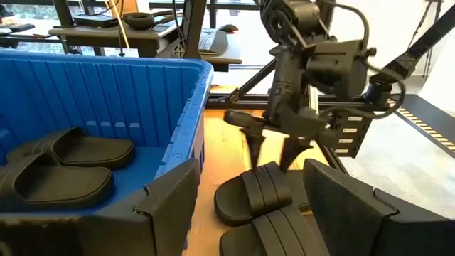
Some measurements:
Give me the fingertip distance to the black slide at (x=81, y=150). Measure in centimetres. Just the number.
Answer: 38.6
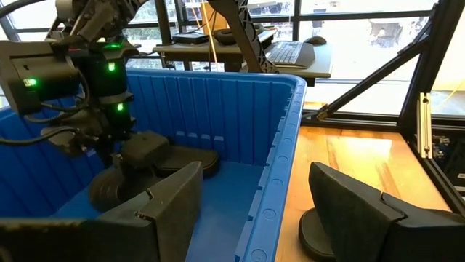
Give me the fingertip distance to the bin at (x=229, y=113). Measure in centimetres. Just the number.
Answer: 27.7
